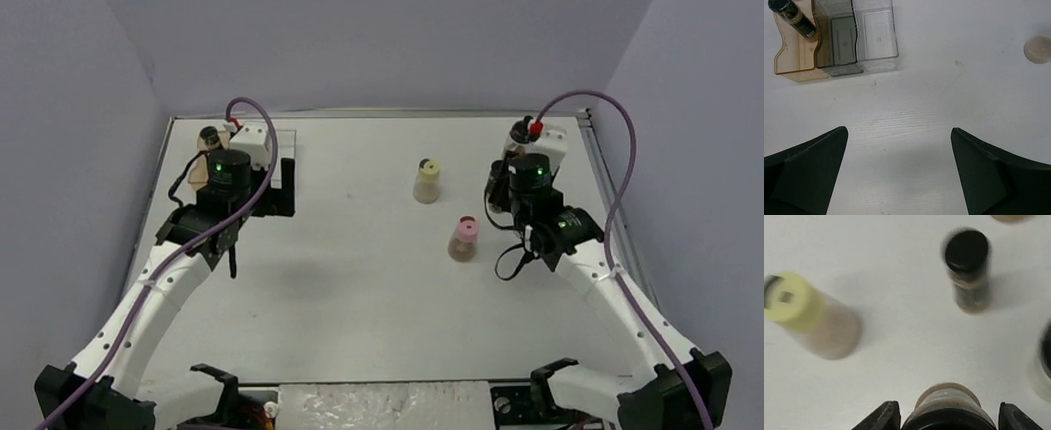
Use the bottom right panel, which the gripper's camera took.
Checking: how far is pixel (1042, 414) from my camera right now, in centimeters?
About 34.4 centimeters

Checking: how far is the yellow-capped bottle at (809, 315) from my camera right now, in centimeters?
About 32.5 centimeters

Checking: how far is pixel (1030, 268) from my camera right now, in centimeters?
About 40.0 centimeters

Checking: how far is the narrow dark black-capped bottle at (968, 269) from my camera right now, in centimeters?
About 30.4 centimeters

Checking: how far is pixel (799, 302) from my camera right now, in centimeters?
About 32.3 centimeters

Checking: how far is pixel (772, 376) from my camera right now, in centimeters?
About 42.5 centimeters

